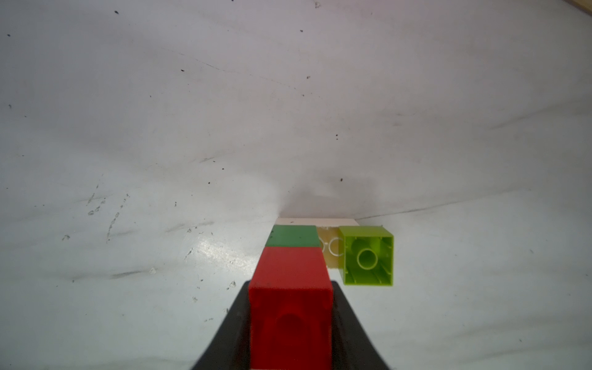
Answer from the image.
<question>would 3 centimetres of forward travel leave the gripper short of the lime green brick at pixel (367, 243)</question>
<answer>yes</answer>
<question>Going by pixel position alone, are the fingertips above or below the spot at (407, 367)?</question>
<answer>above</answer>
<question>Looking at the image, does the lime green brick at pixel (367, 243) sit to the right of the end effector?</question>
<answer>yes</answer>
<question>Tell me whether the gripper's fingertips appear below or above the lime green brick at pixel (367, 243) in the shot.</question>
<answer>below</answer>
